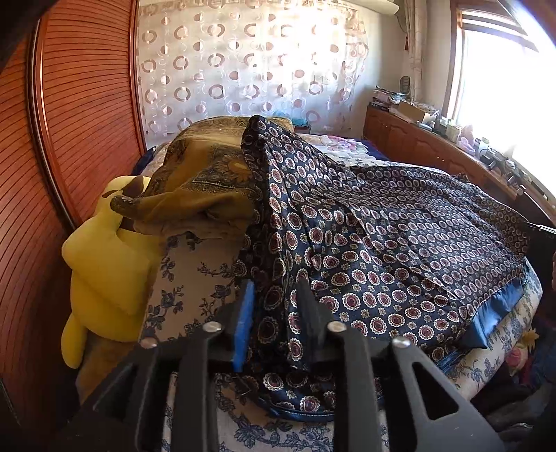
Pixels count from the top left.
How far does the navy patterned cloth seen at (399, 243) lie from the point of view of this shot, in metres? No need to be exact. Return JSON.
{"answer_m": 0.22}
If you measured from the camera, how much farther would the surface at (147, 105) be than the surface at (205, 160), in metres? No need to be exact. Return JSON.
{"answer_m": 1.24}
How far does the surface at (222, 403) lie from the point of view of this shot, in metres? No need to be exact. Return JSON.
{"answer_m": 0.11}
